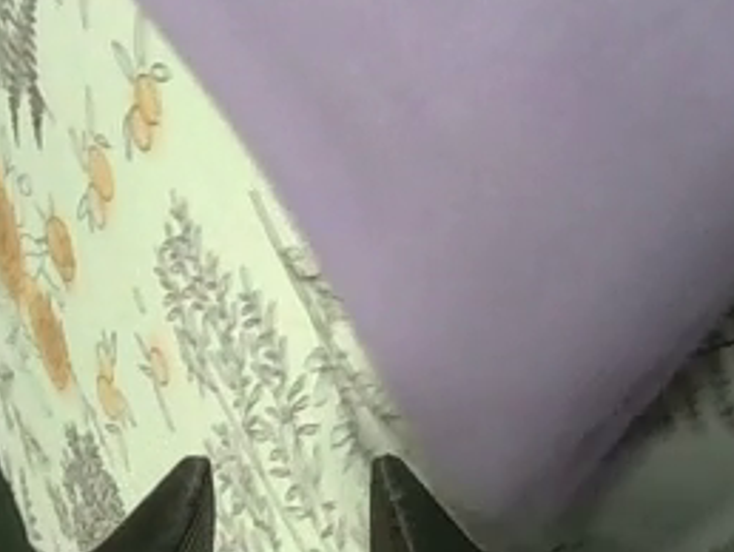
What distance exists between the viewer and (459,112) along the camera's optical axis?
0.408ft

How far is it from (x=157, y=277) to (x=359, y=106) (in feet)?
0.314

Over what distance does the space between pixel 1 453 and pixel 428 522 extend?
31.3 cm

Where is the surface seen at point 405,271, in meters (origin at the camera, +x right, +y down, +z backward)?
(0.005, 0.000, -0.140)

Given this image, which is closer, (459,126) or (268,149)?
(459,126)

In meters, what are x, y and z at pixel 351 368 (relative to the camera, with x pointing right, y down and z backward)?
(-0.002, 0.014, -0.165)

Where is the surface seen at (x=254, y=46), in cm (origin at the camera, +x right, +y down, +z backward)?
(-1.6, -3.2, -15.7)

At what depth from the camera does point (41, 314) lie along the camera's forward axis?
30.5 cm

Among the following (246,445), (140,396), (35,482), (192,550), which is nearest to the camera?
(192,550)

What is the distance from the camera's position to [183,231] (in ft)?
0.679

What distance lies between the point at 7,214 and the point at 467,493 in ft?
0.683

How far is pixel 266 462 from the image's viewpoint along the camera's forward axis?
0.199 metres

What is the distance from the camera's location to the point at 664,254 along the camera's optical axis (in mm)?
105

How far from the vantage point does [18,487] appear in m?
0.383

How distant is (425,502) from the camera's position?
0.405 ft

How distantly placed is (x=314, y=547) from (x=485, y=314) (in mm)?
77

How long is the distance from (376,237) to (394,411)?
2.8cm

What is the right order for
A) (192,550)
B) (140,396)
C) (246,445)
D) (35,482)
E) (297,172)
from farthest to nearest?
(35,482) → (140,396) → (246,445) → (297,172) → (192,550)

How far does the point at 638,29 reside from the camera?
10.1 cm

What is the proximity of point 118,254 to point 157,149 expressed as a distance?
0.040 m

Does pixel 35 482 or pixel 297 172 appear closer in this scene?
pixel 297 172

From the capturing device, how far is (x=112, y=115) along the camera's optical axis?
0.223 meters
